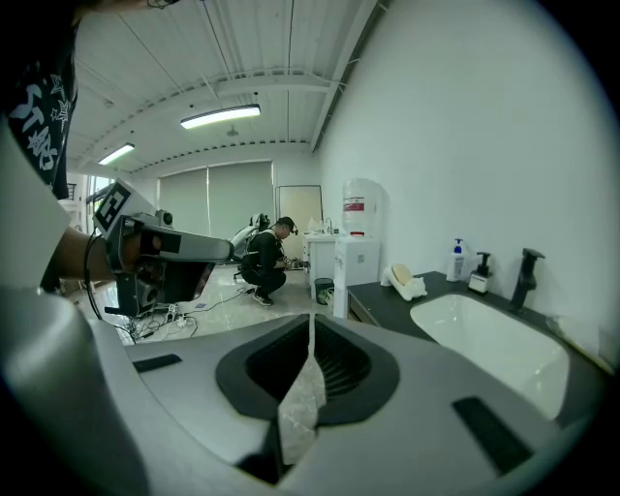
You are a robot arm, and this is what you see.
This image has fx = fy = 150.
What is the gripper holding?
Nothing that I can clearly see.

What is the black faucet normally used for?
It is normally used to supply running water for washing.

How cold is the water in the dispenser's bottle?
The photo can't show the water's temperature, so I can't tell.

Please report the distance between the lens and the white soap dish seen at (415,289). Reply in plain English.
0.37 meters or so.

